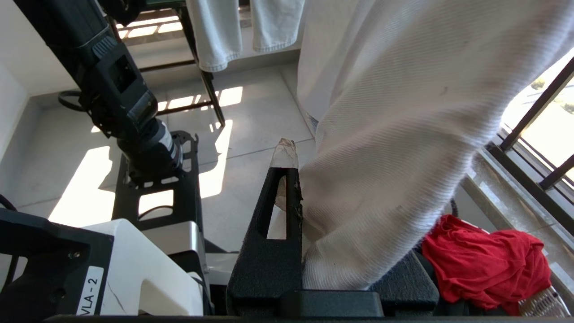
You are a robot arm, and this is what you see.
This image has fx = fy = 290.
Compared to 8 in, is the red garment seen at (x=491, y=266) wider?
no
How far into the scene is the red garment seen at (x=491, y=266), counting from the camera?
The red garment seen at (x=491, y=266) sits about 543 mm away.
